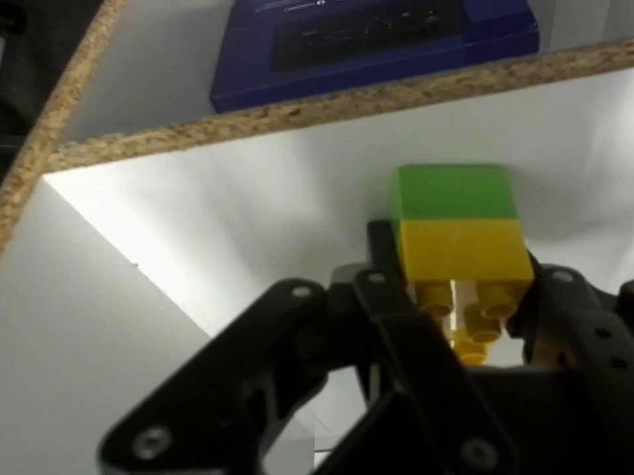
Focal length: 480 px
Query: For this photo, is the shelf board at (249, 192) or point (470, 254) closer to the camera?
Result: It's point (470, 254).
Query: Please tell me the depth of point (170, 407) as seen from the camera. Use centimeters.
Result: That's 8.6 centimeters.
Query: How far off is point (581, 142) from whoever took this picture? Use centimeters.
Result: Roughly 13.9 centimeters from the viewpoint.
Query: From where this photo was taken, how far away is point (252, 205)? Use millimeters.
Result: Point (252, 205) sits about 170 millimeters away.
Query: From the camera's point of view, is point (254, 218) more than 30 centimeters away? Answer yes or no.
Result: no
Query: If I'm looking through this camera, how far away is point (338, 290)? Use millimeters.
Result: 127 millimeters from the camera.
